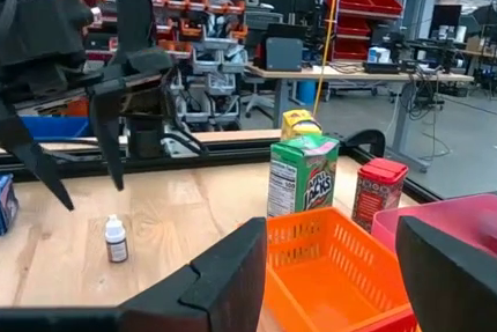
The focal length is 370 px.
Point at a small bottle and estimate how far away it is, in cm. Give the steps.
Pixel: (113, 227)
Opposite edges: (112, 215), (119, 261)
Apparent size = sqrt((119 - 112)^2 + (261 - 215)^2) = 47 px
True size ≈ 4.6 cm
Depth = focal length * true size / apparent size = 370 * 4.6 / 47 = 36.2 cm
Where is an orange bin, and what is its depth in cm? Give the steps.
Pixel: (334, 290)
Opposite edges: (270, 308), (374, 240)
Apparent size = sqrt((374 - 270)^2 + (308 - 240)^2) = 124 px
True size ≈ 11.3 cm
Depth = focal length * true size / apparent size = 370 * 11.3 / 124 = 33.7 cm
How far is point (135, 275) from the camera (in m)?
0.36
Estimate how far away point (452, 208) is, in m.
0.42
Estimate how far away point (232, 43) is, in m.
2.08
